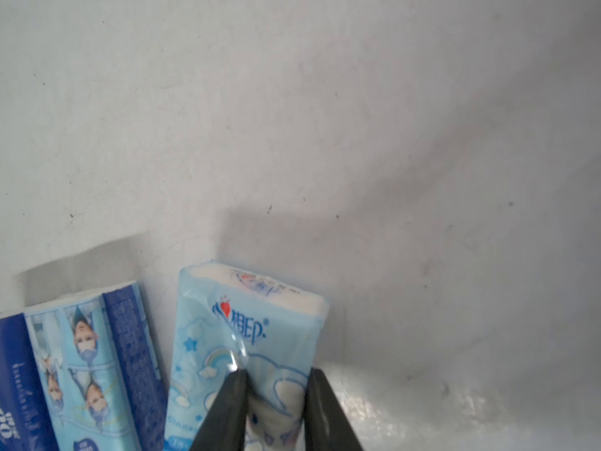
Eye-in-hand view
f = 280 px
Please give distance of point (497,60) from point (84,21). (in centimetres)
Somewhere around 17.3 centimetres.
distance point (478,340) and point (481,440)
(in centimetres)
I get 3.2 centimetres.
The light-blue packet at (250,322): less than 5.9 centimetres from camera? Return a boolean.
False
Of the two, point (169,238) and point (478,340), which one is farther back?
Point (169,238).
